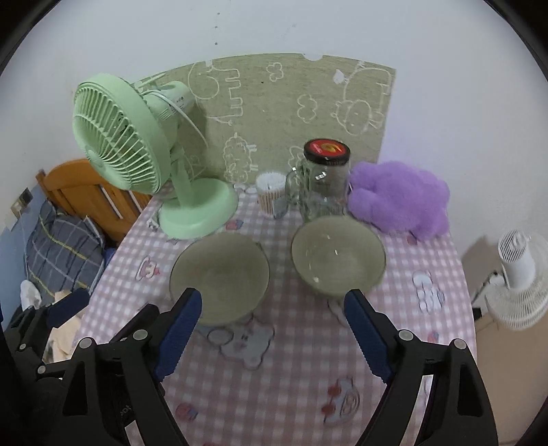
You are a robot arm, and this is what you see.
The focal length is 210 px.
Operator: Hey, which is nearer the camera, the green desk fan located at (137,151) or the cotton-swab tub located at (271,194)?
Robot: green desk fan
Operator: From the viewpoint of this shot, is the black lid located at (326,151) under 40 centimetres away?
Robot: Yes.
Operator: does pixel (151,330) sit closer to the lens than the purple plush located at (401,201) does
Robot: Yes.
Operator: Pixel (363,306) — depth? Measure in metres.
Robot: 0.092
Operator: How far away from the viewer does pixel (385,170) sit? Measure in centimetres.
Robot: 33.2
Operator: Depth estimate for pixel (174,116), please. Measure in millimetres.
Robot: 263
